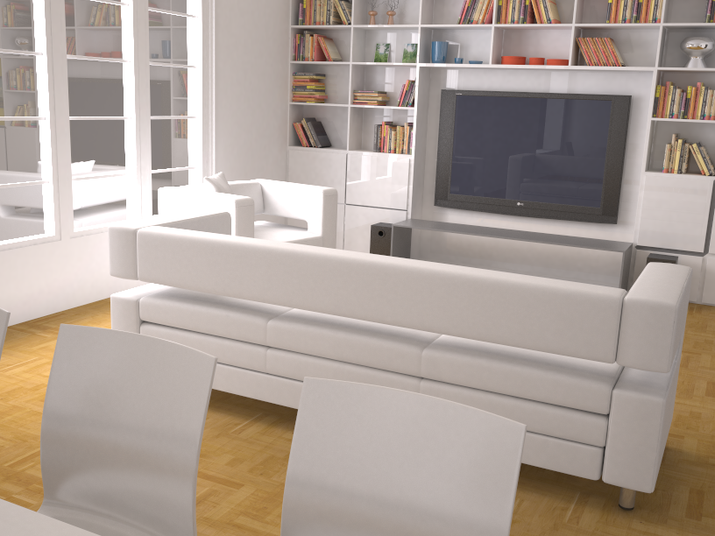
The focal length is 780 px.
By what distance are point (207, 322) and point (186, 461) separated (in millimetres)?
1945

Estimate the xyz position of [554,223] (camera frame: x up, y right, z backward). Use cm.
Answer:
(39, 175, -694)

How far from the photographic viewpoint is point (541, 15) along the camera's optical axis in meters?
6.49

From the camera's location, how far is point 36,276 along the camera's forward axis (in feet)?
16.7

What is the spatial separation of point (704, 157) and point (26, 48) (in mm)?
4962

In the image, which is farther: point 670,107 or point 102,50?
point 670,107

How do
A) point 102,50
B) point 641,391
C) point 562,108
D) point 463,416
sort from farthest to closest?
point 562,108, point 102,50, point 641,391, point 463,416

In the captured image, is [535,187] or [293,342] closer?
[293,342]

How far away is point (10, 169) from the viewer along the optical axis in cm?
487

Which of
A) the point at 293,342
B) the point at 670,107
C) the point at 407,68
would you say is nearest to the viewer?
the point at 293,342

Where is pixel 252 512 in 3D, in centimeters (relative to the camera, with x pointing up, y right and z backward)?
(-90, -39, -285)

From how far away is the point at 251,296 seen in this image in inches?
137

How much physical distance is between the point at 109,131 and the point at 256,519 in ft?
12.0

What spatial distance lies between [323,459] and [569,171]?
5604mm

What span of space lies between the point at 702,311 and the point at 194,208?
3926 mm

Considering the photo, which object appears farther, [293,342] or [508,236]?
[508,236]

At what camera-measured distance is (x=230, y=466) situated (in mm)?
3201

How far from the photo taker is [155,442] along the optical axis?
1789 mm

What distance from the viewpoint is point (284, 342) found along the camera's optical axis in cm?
346

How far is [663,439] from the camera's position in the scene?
301 centimetres

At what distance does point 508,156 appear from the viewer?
6.94m

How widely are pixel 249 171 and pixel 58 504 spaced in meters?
5.42

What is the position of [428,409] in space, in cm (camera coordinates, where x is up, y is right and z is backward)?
(-28, 14, -155)
